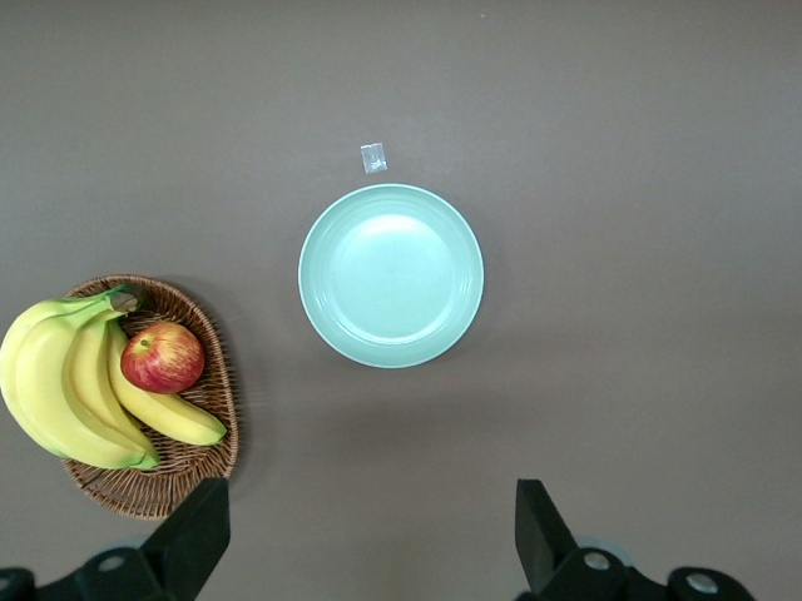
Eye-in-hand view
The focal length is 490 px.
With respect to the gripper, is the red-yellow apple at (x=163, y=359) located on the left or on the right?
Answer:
left
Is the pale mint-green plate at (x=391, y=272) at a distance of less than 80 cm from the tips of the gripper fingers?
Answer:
yes
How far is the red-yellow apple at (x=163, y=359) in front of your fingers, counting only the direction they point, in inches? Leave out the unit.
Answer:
12.7
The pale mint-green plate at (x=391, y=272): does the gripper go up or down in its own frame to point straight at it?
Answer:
up
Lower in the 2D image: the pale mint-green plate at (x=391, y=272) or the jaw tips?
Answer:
the jaw tips
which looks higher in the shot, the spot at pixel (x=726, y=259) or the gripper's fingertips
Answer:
the spot at pixel (x=726, y=259)
